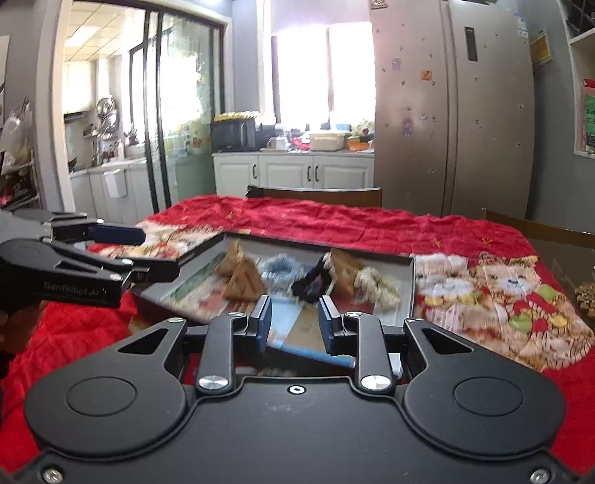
Q1. camera to the surface at x=295, y=160 distance pls
1: 1949 mm 2: 646 mm 3: 1122 mm 4: 3386 mm
A1. 1

Q2. distance camera the surface at x=493, y=85
1: 1649 mm 2: 981 mm 3: 584 mm 4: 347 mm
A2. 2

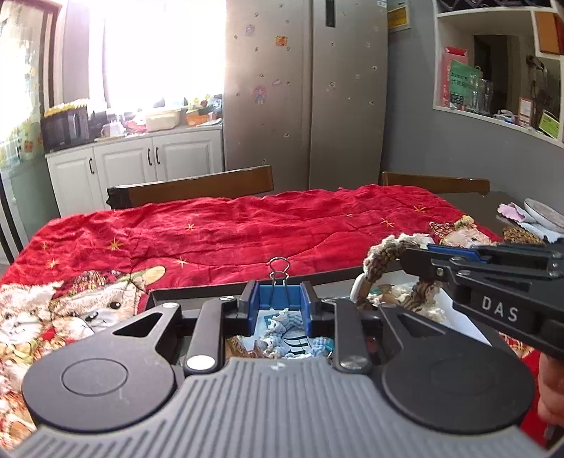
Q3. camera to the surface at x=127, y=143 distance pls
1: 3106 mm 2: 1431 mm 3: 660 mm 4: 304 mm
A3. 2

Q4. distance camera the surface at x=167, y=130
1: 872 mm 2: 2552 mm 3: 510 mm 4: 1492 mm
A4. 4

